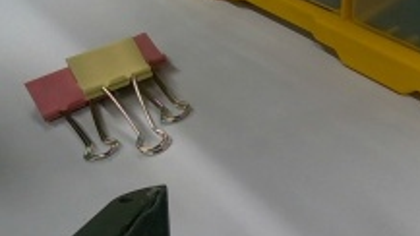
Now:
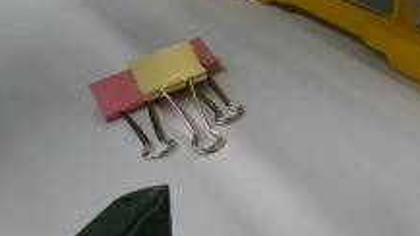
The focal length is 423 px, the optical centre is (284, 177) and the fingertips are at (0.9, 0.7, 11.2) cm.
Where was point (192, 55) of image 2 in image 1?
[136, 51]
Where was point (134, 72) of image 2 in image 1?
[74, 70]
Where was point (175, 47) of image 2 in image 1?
[118, 43]
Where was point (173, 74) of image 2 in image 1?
[116, 72]
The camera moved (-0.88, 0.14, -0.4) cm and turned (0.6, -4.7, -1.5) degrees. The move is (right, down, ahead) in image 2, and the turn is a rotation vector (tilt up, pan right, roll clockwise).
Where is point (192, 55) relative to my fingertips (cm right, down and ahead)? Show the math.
Match in image 1: (136, 51)
Lens distortion: small
Corrected for the turn = (136, 51) rotated by (-0.6, 4.7, 1.5) degrees = (177, 56)
Shift in x = 177 - 192 = -15 px
Pixels from centre = 177 - 284 = -107 px
Depth = (focal length * move right - pixels from centre * move ahead) / shift = (423 * (-0.88) - (-107) * (-0.4)) / (-15) = (-372.24 - 42.8) / (-15) = -415.04 / (-15) = 27.7 cm
Right of the camera = (x - centre x) * depth / focal length = (192 - 284) * 27.7 / 423 = -6.0 cm
Down from the camera = (y - centre y) * depth / focal length = (55 - 177) * 27.7 / 423 = -8.0 cm
Offset = (right, down, depth) - fingertips = (-6.0, -8.0, 27.7) - (0.9, 0.7, 11.2) = (-6.9, -8.7, 16.5) cm
Between the fingers? no
